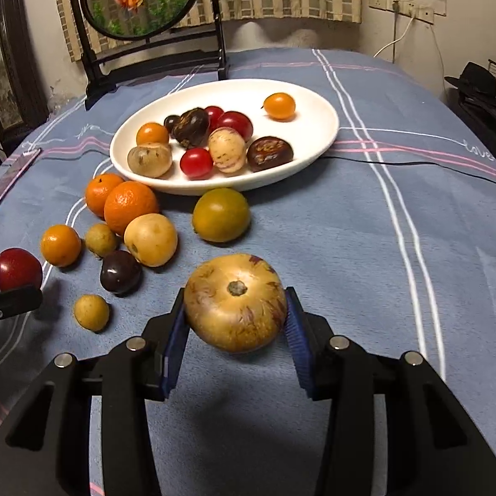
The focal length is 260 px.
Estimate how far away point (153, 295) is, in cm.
16.5
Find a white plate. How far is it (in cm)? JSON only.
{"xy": [310, 133], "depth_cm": 25.9}
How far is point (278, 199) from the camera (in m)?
0.208
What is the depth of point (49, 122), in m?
0.464
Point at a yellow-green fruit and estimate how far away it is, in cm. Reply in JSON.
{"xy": [222, 216], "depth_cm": 17.0}
